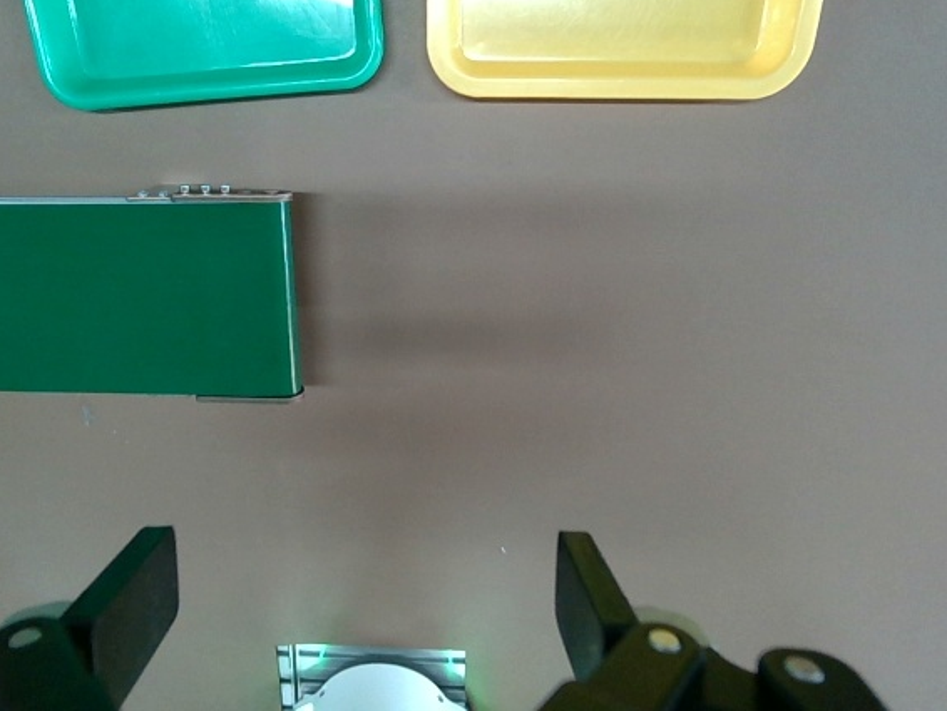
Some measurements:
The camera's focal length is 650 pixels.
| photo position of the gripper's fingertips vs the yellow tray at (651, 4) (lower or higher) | Lower. |
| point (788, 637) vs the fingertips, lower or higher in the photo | Lower. |
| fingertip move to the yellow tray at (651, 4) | Right: 18 cm, up: 24 cm and forward: 32 cm. |
